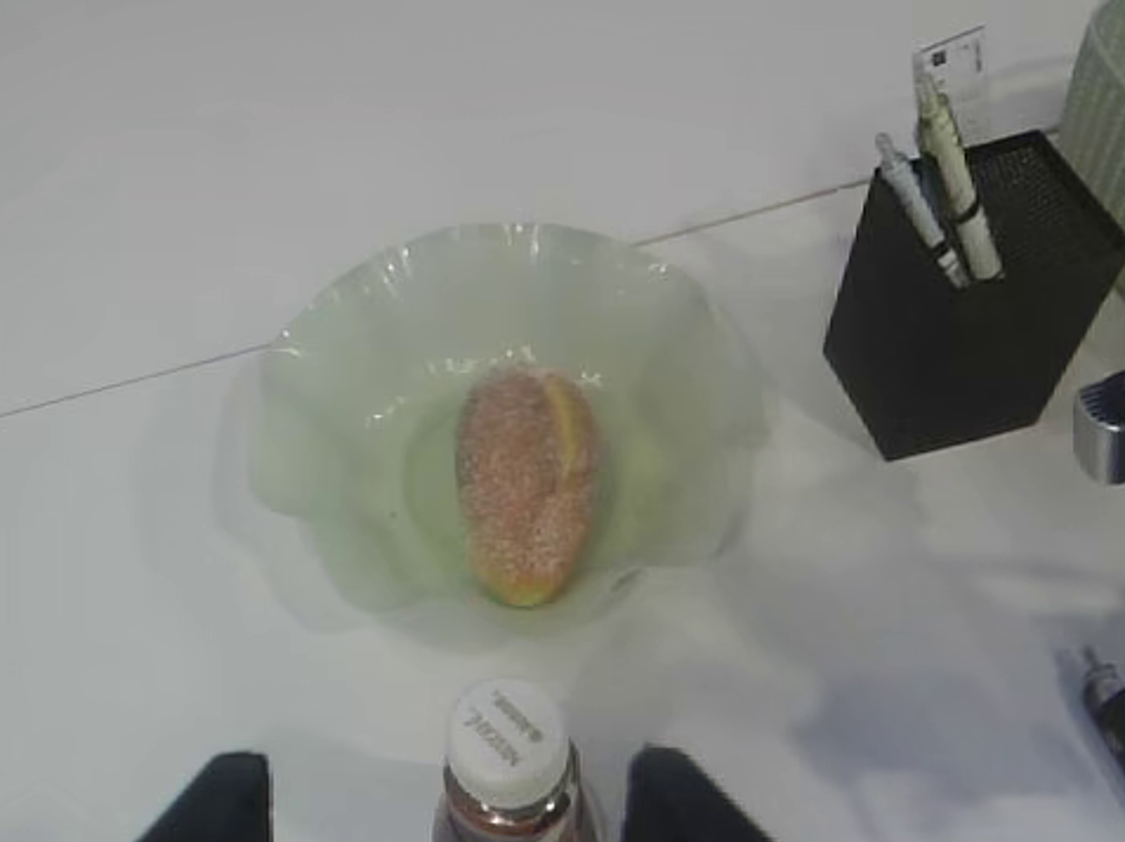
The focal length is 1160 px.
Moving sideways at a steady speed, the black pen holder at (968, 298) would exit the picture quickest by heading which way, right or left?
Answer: right
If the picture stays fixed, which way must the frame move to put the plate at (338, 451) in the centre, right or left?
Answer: left
